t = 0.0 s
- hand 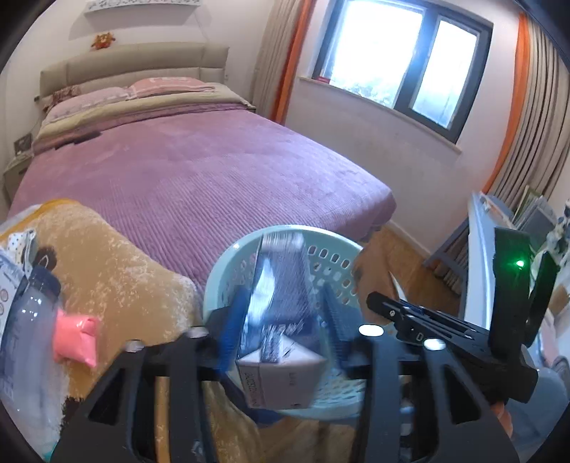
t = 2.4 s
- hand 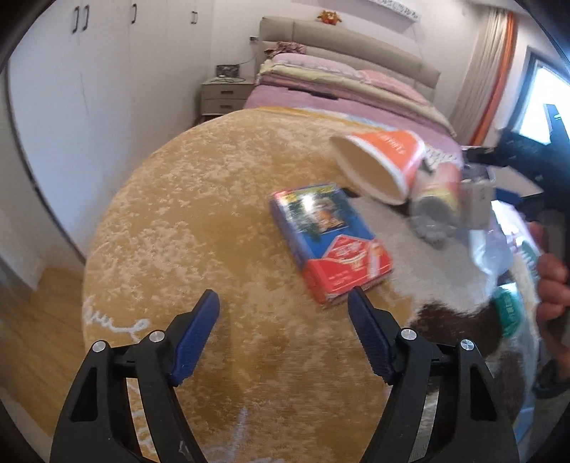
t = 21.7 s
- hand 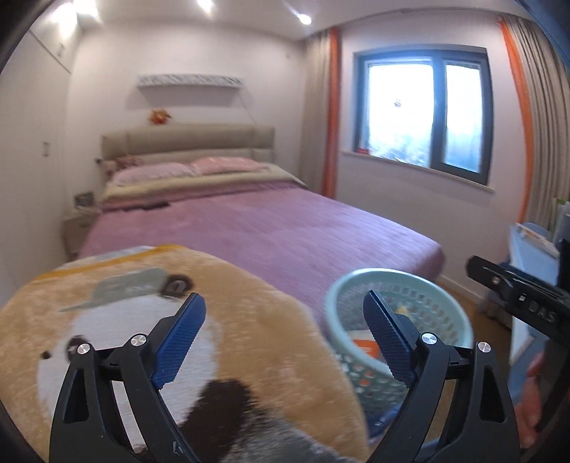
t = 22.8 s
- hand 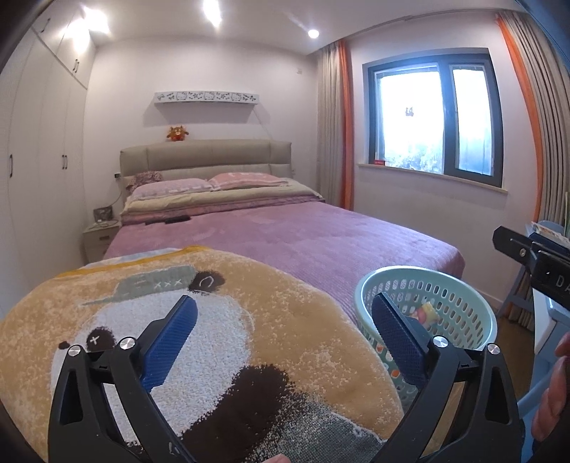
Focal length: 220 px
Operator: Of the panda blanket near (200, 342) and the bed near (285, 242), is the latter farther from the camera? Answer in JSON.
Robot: {"value": true}
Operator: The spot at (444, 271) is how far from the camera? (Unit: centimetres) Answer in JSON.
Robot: {"value_cm": 85.6}
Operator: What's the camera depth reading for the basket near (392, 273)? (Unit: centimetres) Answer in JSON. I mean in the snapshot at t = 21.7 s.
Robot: {"value_cm": 41.2}
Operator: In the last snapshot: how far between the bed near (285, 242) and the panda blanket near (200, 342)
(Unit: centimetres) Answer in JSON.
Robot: {"value_cm": 82.8}
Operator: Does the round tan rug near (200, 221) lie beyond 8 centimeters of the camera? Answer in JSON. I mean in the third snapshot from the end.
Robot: {"value": true}
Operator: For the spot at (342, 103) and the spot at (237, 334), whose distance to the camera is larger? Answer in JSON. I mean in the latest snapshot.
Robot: {"value": "spot at (342, 103)"}
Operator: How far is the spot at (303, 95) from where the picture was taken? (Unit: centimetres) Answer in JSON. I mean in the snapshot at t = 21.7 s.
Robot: {"value_cm": 251.7}
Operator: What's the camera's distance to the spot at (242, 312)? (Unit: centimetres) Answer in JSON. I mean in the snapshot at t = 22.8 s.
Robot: {"value_cm": 25.0}
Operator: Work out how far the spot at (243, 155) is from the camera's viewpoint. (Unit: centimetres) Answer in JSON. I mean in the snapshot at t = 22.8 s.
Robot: {"value_cm": 220.2}
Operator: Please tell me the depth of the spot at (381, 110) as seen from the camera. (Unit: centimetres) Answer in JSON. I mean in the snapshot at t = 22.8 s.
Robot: {"value_cm": 200.2}
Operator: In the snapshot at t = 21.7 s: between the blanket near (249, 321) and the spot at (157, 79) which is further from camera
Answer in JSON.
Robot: {"value": "spot at (157, 79)"}
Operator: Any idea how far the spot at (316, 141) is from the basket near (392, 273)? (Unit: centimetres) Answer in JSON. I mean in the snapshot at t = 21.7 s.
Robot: {"value_cm": 233.8}
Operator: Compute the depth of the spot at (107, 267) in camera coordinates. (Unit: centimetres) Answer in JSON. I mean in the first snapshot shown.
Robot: {"value_cm": 16.7}
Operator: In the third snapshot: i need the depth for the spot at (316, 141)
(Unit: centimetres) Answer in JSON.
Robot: {"value_cm": 242.0}
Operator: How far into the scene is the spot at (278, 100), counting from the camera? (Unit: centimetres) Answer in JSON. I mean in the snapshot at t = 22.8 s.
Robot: {"value_cm": 235.1}
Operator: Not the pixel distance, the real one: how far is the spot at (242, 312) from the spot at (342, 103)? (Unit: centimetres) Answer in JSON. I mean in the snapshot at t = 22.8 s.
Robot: {"value_cm": 260.0}
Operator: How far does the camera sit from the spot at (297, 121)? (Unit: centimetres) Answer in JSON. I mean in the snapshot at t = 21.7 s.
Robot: {"value_cm": 261.4}
